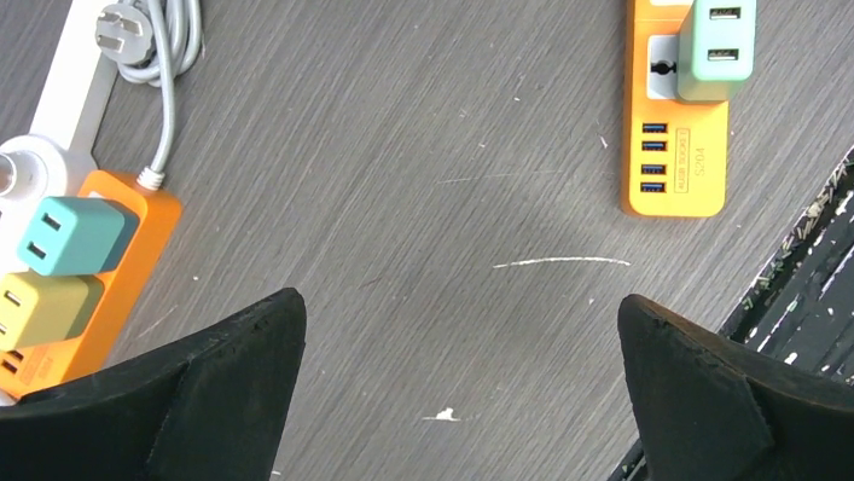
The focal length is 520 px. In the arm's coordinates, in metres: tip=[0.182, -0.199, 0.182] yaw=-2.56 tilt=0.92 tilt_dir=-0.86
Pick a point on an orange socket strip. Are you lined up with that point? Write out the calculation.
Orange socket strip: pixel (36, 368)
Going straight down, the gripper lands at: (508, 276)
Offset right in the picture ≈ -0.296 m
Offset up in the picture ≈ -0.060 m
Picture right, in the arm's axes = (cos(yaw), sin(yaw)) = (cos(-2.56), sin(-2.56)) = (-0.836, -0.549)
Picture up, in the arm's axes = (-sin(yaw), cos(yaw)) = (0.549, -0.836)
Move = offset right · picture right + offset up · picture up = -0.296 · (-0.836, -0.549) + (-0.060) · (0.549, -0.836) = (0.215, 0.213) m
New position = tip + move = (0.182, -0.199) + (0.215, 0.213) = (0.397, 0.014) m
Distance to move = √(0.215² + 0.213²) = 0.303 m
Lined up (within 0.02 m)? 0.303 ≥ 0.02, so no
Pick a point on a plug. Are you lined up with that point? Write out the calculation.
Plug: pixel (719, 25)
Going straight down, the gripper lands at: (508, 276)
Offset right in the picture ≈ 0.097 m
Offset up in the picture ≈ 0.112 m
Picture right, in the arm's axes = (cos(yaw), sin(yaw)) = (cos(-2.56), sin(-2.56)) = (-0.836, -0.549)
Picture up, in the arm's axes = (-sin(yaw), cos(yaw)) = (0.549, -0.836)
Move = offset right · picture right + offset up · picture up = 0.097 · (-0.836, -0.549) + 0.112 · (0.549, -0.836) = (-0.020, -0.147) m
New position = tip + move = (0.182, -0.199) + (-0.020, -0.147) = (0.162, -0.346) m
Distance to move = √((-0.020)² + (-0.147)²) = 0.148 m
Lined up (within 0.02 m)? 0.148 ≥ 0.02, so no
